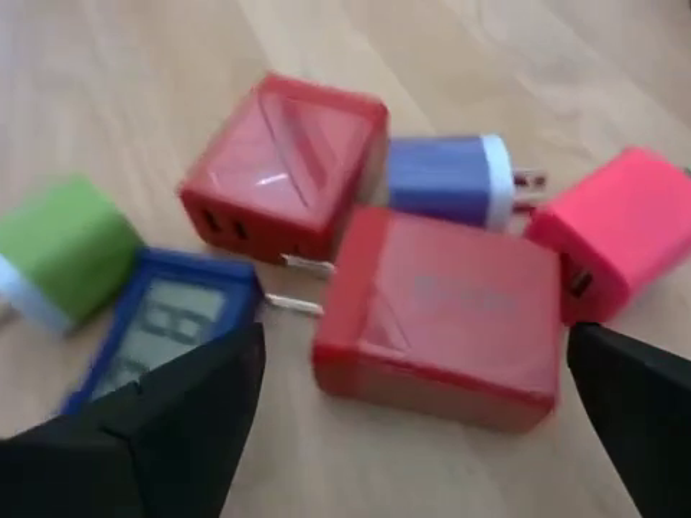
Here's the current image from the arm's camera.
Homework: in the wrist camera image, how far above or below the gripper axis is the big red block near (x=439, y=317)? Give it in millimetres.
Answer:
Just 6 millimetres up.
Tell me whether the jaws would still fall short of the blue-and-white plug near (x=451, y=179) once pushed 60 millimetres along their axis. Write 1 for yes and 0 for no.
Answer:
0
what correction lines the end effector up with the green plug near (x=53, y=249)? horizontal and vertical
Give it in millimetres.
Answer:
That's 91 millimetres to the left and 17 millimetres up.
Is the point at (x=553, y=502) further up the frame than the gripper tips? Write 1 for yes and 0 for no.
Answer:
0.
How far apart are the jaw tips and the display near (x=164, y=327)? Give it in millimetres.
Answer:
roughly 65 millimetres
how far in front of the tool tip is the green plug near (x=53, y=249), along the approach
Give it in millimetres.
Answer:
It's 15 millimetres.
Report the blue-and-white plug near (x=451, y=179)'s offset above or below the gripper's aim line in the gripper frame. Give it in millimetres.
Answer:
A correction of 31 millimetres up.
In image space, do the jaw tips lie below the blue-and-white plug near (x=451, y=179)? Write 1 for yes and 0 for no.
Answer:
1.
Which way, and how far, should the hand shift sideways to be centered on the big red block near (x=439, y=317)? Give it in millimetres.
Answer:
From here, 5 millimetres to the right.
